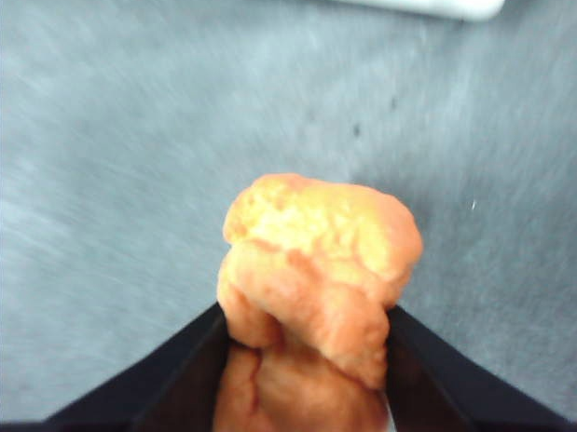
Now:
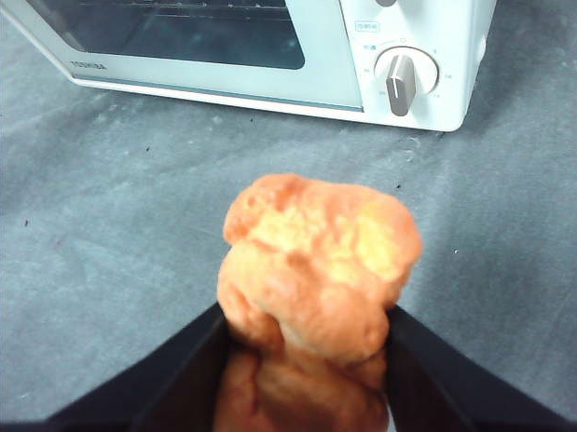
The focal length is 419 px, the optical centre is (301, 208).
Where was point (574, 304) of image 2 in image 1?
out of view
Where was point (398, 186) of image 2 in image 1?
[393, 106]
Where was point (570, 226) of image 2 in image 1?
out of view
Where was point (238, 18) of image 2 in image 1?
out of view
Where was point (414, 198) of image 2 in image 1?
[417, 126]
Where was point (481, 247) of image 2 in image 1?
[510, 199]
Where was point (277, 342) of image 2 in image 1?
moved
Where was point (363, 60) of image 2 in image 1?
out of view
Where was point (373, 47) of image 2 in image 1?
out of view
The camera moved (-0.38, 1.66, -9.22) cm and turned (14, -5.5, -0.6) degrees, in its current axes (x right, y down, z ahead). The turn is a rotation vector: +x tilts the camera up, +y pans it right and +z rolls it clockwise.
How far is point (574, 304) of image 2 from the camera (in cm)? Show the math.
Match in image 1: out of view, so can't triangulate
Depth ≈ 23.6 cm
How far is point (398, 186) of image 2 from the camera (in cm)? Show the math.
Match in image 1: (393, 106)
Lens distortion: small
With the camera's turn undone = (393, 106) rotated by (-14, 5.5, 0.6) degrees = (434, 210)
Disparity in x = 434 − 398 = 36 px
Pixels from centre = 434 − 301 = 133 px
Depth = (focal length × move right − pixels from centre × move ahead) ÷ disparity = (419 × (-0.38) − 133 × (-9.22)) ÷ 36 = (-159.22 − (-1226.26)) ÷ 36 = 1067.04 ÷ 36 = 29.6 cm
